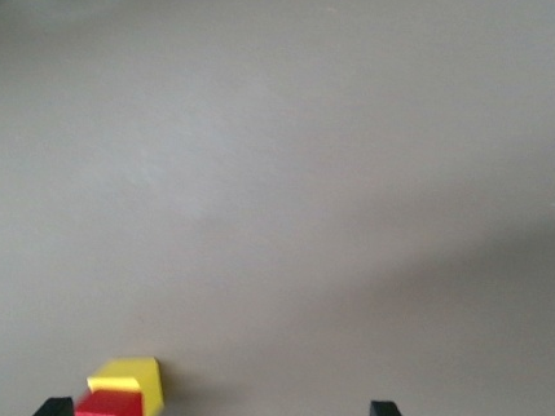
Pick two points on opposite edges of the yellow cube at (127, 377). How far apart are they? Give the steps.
Real size ≈ 6.5 cm
Edges: (105, 364), (162, 398)
Size in the image = sqrt((162 - 105)^2 + (398 - 364)^2) = 66 px
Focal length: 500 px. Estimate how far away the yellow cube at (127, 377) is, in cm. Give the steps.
Distance = focal length * real size / size in the image = 500 * 6.5 / 66 = 49.2 cm
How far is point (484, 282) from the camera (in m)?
0.432
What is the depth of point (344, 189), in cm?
44.0
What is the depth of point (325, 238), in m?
0.450
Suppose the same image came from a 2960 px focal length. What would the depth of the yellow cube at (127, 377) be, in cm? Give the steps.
Distance = focal length * real size / size in the image = 2960 * 6.5 / 66 = 291.5 cm
